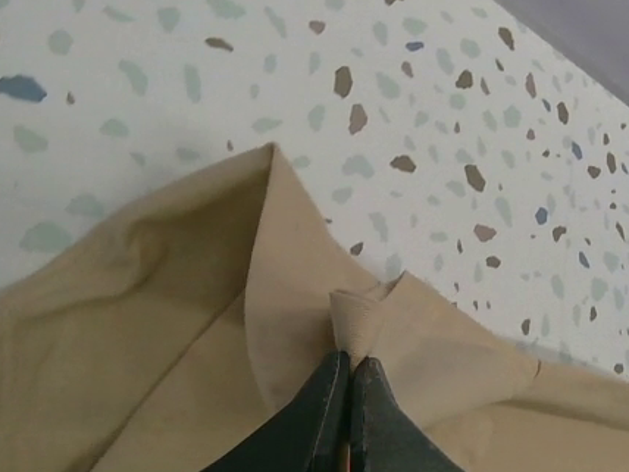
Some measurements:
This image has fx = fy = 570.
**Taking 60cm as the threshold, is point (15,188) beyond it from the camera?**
No

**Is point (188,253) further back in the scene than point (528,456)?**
No

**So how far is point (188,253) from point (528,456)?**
25.3cm

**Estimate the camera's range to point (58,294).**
23.8cm

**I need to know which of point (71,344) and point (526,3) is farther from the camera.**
Point (526,3)

